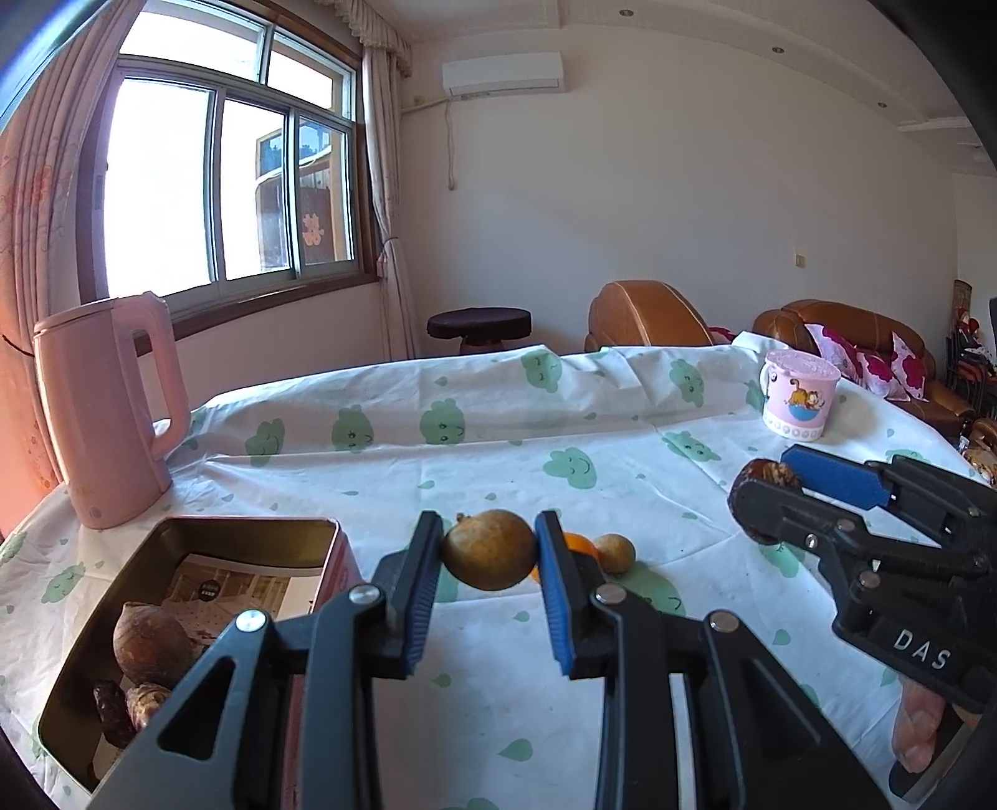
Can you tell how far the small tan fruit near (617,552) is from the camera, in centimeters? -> about 20.2 centimeters
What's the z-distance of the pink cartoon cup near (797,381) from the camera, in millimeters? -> about 308 millimeters
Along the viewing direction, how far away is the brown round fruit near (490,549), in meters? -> about 0.104 meters
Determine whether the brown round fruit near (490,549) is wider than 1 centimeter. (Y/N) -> Y
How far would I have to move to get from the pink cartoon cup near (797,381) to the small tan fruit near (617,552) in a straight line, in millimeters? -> about 305 millimeters
